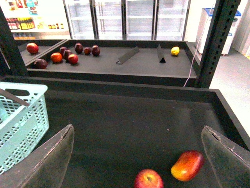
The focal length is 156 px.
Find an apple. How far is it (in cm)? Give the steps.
Location: (148, 180)
Opposite edges: (135, 178), (161, 178)
Apparent size = 161 - 135 = 26 px
True size ≈ 7.0 cm
Distance = focal length × true size / apparent size = 156 × 7.0 / 26 = 42.0 cm
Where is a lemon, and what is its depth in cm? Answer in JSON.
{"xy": [175, 50], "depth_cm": 129.6}
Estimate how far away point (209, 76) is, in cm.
75.0
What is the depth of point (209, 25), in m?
0.673
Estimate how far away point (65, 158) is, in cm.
8.6
